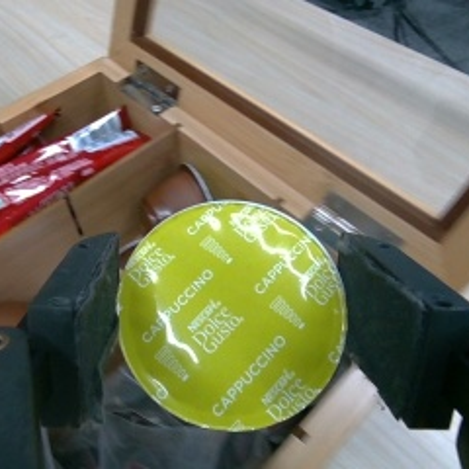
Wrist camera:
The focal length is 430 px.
Would sliding the lid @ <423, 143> a little leftward in the image bring it nearer to the round yellow-green foil-topped cappuccino capsule @ <233, 305>? Return JSON.
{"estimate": "yes"}
Trimming the picture from its right side, which would disappear sooner: the lid or the round yellow-green foil-topped cappuccino capsule @ <233, 305>? Return JSON.
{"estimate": "the lid"}
To stretch a string straight from the camera to one object, which needs the shorter string, the lid or the round yellow-green foil-topped cappuccino capsule @ <233, 305>? Return JSON.
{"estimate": "the round yellow-green foil-topped cappuccino capsule"}
